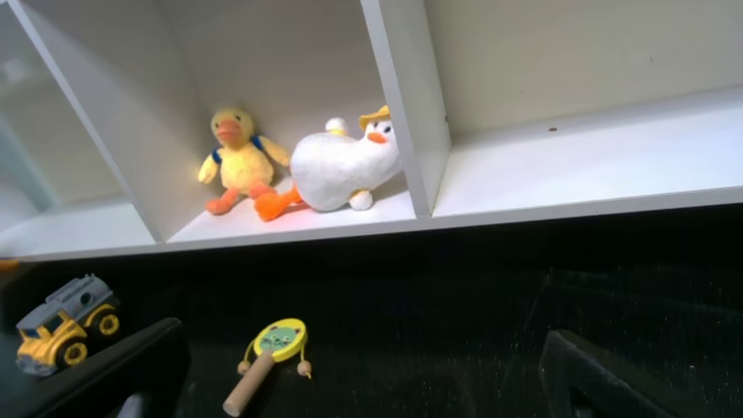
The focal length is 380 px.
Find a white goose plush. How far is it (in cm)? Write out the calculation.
Location: (341, 166)
Endpoints: (316, 134), (334, 209)
Size in the image = sqrt((334 - 316)^2 + (209 - 134)^2) = 77 px
True size: about 7.6 cm
Distance = focal length * true size / size in the image = 380 * 7.6 / 77 = 37.5 cm
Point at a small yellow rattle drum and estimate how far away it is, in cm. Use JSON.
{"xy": [280, 341], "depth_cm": 34.1}
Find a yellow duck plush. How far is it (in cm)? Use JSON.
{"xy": [246, 170], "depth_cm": 46.8}
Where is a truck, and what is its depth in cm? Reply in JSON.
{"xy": [76, 317], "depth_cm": 41.9}
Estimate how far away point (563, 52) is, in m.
0.40
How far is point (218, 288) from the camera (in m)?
0.49
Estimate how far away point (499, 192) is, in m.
0.32
